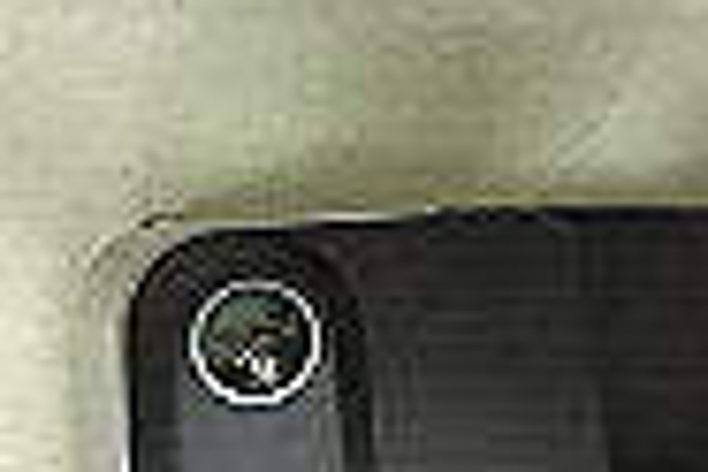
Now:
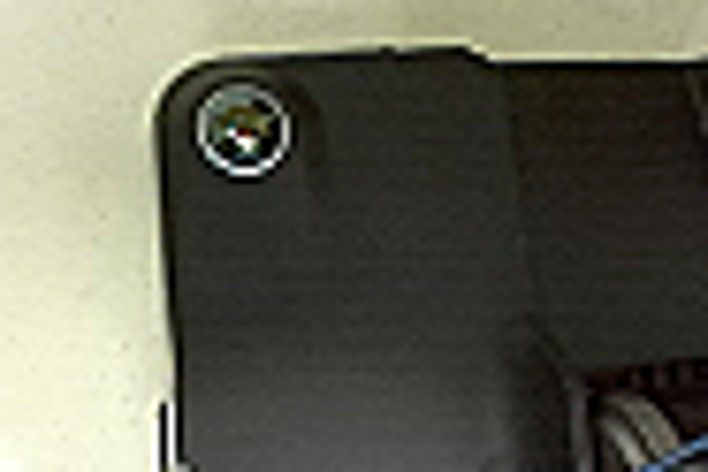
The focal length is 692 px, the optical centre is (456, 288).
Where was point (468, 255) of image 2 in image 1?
out of view
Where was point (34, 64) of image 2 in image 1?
out of view
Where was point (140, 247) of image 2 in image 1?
[53, 379]
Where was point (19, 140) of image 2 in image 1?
out of view
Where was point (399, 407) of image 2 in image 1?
out of view
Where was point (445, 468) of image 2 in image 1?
out of view
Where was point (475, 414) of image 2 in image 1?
out of view
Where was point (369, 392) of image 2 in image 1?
out of view
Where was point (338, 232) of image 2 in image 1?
out of view
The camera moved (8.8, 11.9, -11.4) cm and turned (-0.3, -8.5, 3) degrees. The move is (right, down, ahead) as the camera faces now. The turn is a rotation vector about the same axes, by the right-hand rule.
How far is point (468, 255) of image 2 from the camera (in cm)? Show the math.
Match in image 1: out of view, so can't triangulate
Estimated depth ≈ 43.8 cm
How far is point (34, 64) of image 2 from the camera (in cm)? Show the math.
Match in image 1: out of view, so can't triangulate
Estimated depth ≈ 66.2 cm
